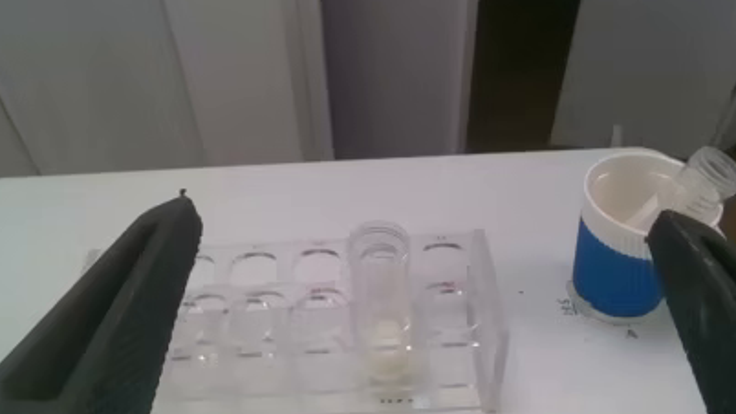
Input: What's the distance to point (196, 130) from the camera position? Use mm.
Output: 1251
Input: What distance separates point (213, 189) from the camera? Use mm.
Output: 493
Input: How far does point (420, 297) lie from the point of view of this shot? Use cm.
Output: 32.7
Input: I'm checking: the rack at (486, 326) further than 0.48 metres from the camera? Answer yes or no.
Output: no
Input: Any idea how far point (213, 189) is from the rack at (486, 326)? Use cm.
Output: 27.5
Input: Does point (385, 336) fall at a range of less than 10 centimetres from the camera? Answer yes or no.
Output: no
